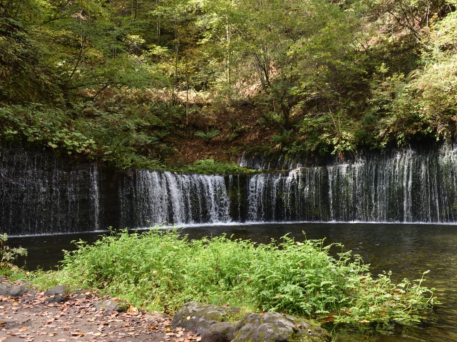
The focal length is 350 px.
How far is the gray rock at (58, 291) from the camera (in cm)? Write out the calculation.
Edges: (44, 292), (69, 289)
Real size: about 34.6 cm
Apparent size = sqrt((69 - 44)^2 + (292 - 289)^2) = 25 px
Depth = focal length * real size / apparent size = 350 * 34.6 / 25 = 484.4 cm
